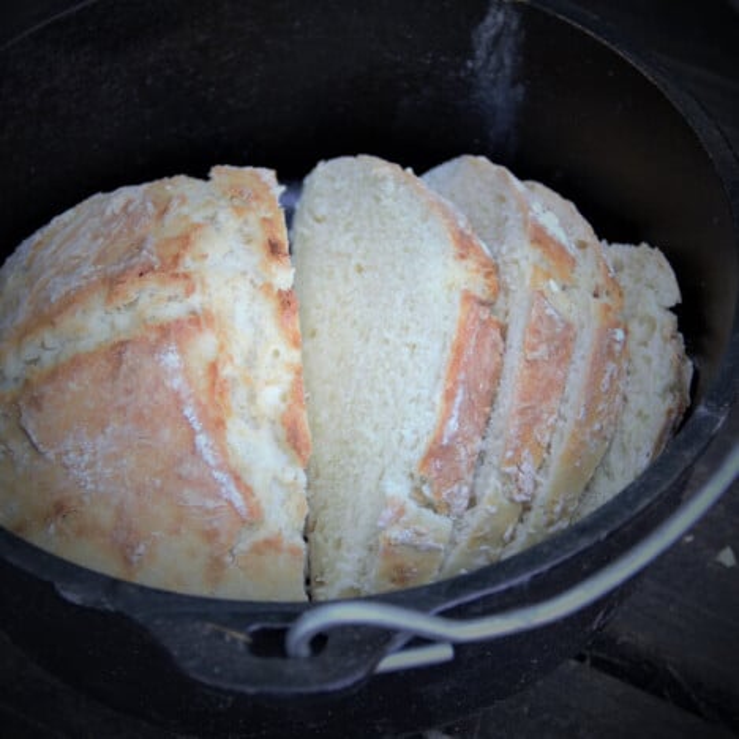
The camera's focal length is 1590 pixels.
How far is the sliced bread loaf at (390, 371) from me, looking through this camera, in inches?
24.5
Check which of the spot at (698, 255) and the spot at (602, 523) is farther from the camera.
spot at (698, 255)
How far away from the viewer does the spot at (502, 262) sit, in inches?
24.9
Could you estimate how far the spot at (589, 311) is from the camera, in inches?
24.6
